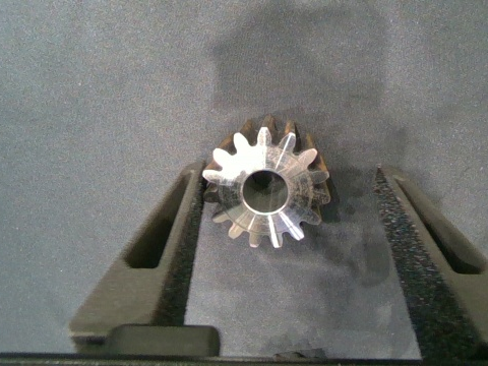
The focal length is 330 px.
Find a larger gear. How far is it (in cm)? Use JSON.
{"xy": [266, 187], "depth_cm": 11.5}
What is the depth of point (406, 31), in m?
0.11
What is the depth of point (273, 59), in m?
0.12
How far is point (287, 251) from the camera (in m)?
0.14
